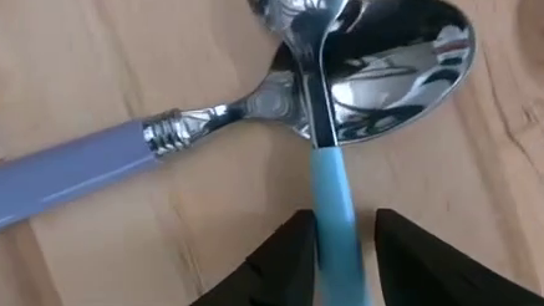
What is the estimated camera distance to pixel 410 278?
7.6cm

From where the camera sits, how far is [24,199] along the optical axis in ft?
0.38

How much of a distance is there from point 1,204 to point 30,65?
3.9 centimetres

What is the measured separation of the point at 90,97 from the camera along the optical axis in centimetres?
11.8

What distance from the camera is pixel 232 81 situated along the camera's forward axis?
11.2 centimetres

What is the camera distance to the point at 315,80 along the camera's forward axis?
10.0 centimetres

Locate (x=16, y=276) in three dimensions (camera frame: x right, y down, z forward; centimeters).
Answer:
(-7.4, 3.6, 12.5)

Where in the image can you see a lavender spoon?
(41,182)

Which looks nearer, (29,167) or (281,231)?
(281,231)

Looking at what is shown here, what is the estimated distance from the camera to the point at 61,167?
11.3 cm

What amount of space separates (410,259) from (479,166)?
0.04 meters

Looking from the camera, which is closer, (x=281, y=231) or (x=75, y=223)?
(x=281, y=231)

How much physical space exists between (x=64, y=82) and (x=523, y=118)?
0.416 feet

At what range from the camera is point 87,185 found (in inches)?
4.42

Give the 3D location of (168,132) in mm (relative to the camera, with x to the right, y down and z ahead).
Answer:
(-27, -5, 108)

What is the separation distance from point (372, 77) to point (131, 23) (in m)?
0.07

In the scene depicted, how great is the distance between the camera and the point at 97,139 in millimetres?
112
